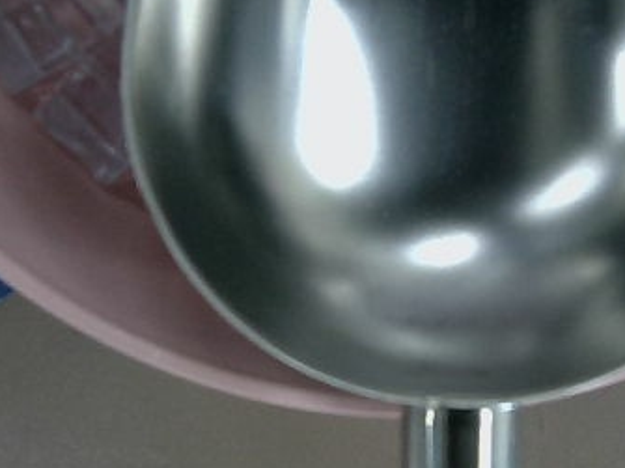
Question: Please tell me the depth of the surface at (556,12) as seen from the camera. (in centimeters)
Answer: 12.7cm

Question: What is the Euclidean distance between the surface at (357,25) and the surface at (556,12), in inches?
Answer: 1.2in

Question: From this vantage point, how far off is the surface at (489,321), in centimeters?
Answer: 12.8cm

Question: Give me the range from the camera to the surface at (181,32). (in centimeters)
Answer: 13.7cm

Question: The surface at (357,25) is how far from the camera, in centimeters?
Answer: 13.1cm

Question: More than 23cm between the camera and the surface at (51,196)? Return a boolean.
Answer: false

